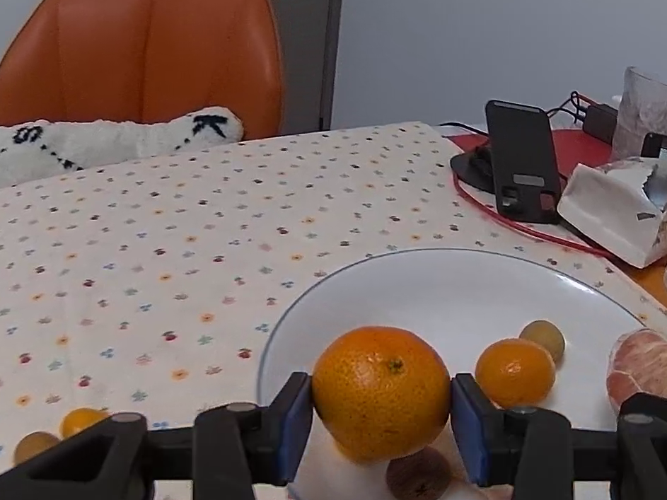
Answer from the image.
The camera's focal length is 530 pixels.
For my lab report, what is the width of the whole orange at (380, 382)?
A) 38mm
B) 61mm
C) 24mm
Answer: A
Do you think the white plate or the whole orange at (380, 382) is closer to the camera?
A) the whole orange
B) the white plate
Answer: A
